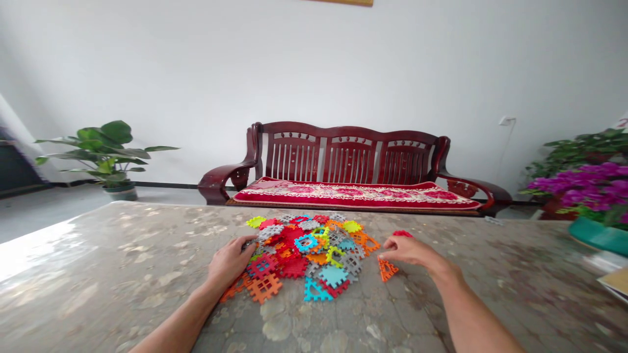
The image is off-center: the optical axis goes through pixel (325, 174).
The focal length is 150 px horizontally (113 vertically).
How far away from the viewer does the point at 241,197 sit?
915mm

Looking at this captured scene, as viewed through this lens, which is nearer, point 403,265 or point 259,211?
point 403,265

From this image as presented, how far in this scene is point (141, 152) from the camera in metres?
1.14

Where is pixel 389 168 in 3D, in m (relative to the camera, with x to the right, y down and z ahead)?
(0.582, -0.076, 1.415)

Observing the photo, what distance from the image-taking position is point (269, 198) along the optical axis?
0.92m

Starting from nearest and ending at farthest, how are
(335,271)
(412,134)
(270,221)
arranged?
1. (335,271)
2. (270,221)
3. (412,134)

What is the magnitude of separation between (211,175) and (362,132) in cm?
115.6

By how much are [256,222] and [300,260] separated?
9.28 inches

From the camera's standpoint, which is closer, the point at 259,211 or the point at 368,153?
the point at 259,211

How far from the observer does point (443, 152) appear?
1352mm

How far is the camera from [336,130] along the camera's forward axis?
1305 millimetres

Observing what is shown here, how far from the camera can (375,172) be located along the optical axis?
1.41m

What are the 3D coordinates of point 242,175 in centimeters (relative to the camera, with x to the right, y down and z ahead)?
(-61.5, 1.1, 114.0)

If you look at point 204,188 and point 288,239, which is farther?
point 204,188

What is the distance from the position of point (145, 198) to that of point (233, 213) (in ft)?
6.19

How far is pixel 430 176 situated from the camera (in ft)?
4.72

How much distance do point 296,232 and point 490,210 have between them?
126.5cm

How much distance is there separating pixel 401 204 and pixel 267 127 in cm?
127.1

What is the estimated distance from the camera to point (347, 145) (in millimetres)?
1355

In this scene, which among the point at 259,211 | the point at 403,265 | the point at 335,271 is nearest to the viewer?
the point at 335,271

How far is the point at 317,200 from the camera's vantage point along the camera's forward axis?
35.77 inches

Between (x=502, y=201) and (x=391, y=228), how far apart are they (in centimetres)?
97.5

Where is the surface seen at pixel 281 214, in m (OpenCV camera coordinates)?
(-0.166, 0.199, 0.572)
